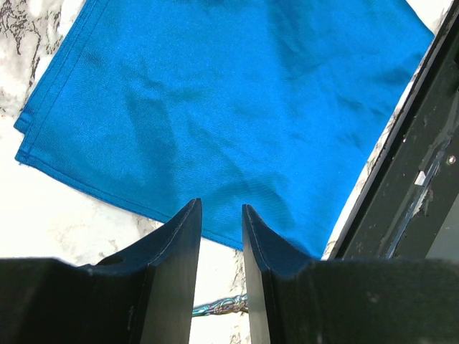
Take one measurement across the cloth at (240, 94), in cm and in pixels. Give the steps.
Real size ≈ 24.3 cm
Opposite edges: (78, 17), (368, 155)
Size in the image = √((368 - 78)² + (155 - 17)²) = 321 px
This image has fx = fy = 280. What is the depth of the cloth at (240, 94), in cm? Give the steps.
Depth = focal length · real size / size in the image = 280 · 24.3 / 321 = 21.2 cm
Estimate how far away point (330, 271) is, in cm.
3.2
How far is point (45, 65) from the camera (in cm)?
15.9
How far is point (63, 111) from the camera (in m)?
0.166
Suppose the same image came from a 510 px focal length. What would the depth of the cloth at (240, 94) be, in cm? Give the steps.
Depth = focal length · real size / size in the image = 510 · 24.3 / 321 = 38.6 cm
